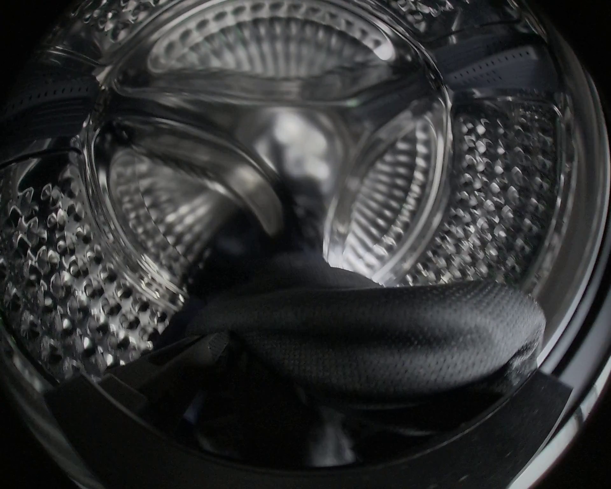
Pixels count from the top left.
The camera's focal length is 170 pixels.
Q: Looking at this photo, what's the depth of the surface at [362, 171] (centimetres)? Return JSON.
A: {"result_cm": 16.5}
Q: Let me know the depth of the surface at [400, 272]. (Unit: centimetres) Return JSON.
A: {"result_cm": 26.6}
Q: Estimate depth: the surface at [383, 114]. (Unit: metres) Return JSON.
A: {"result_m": 0.142}
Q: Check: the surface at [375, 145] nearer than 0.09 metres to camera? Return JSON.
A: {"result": false}
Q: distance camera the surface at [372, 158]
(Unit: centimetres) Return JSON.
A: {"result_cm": 16.2}
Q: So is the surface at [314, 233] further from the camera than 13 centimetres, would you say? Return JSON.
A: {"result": true}
